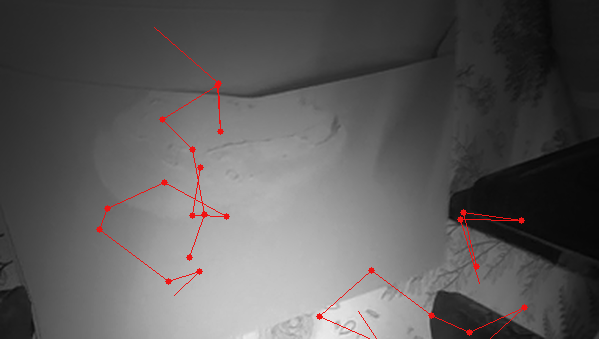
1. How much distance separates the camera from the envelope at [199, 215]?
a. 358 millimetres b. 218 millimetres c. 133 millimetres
b
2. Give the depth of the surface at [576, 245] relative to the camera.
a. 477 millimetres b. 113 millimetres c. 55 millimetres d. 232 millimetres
d
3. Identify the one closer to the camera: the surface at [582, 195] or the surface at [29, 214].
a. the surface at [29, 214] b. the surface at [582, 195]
a
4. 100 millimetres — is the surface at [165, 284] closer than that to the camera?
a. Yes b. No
b
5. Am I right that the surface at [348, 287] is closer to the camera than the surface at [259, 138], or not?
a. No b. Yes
a
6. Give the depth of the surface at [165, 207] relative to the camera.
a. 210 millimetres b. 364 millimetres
a
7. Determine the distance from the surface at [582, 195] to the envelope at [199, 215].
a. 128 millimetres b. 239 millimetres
a
